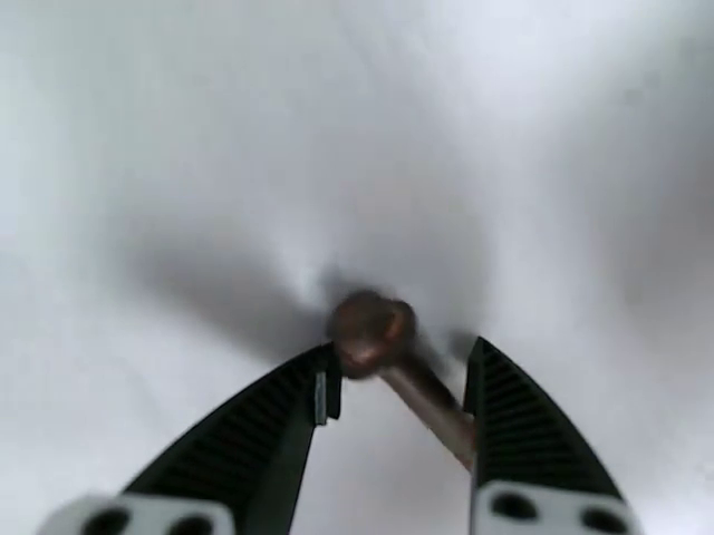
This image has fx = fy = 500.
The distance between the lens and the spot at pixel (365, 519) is 14.2 centimeters.
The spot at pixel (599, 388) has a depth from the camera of 13.8 centimeters.
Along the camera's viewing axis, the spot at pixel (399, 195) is 11.3 centimeters out.
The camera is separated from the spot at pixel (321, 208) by 11.3 centimeters.
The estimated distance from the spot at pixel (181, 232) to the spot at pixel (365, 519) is 9.4 centimeters.
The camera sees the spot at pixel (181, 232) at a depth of 11.0 centimeters.
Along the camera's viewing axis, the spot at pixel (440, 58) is 10.4 centimeters out.
